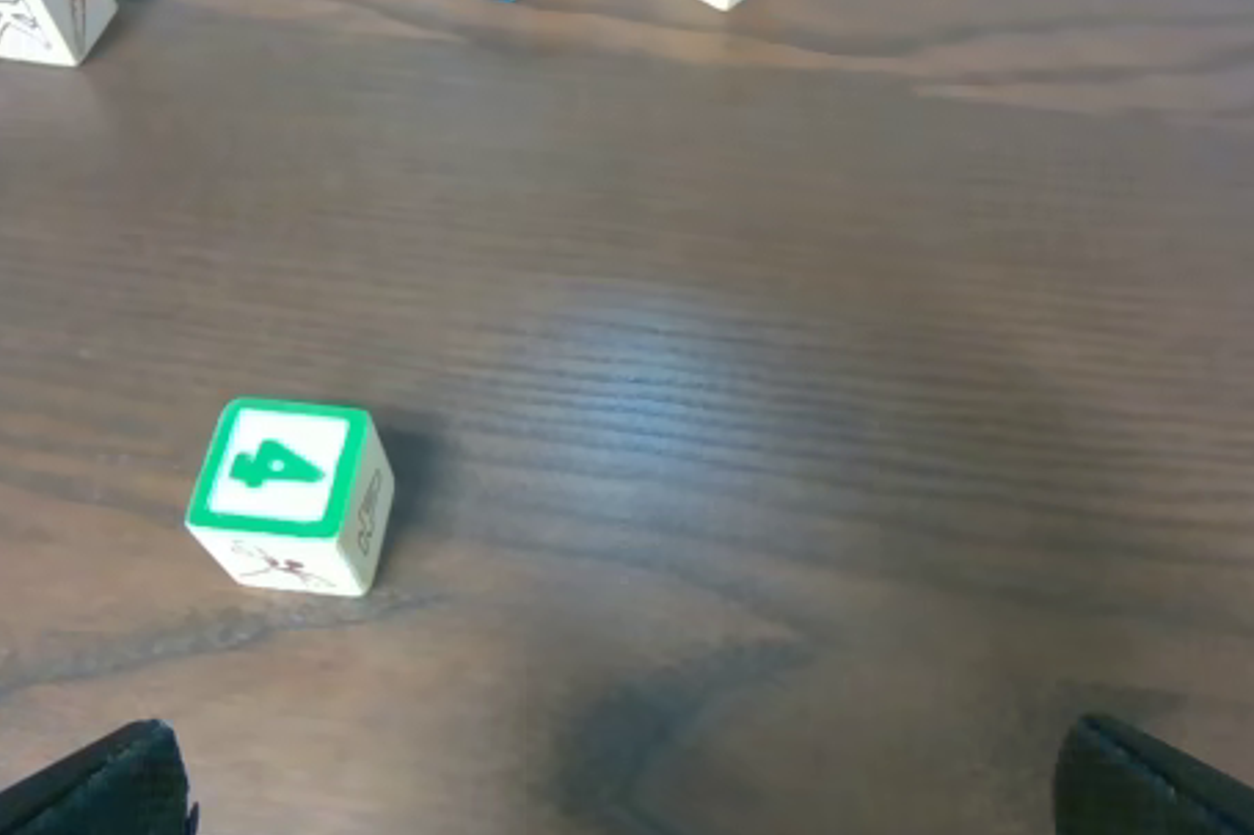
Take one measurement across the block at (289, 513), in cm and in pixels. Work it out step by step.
Physical span ≈ 3.9 cm
Edge pixels: (281, 587), (302, 403)
Span in pixels = √((302 − 281)² + (587 − 403)²) = 185 px
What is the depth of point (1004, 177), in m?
0.26
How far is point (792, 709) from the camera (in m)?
0.18
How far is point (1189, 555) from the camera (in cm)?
20.2
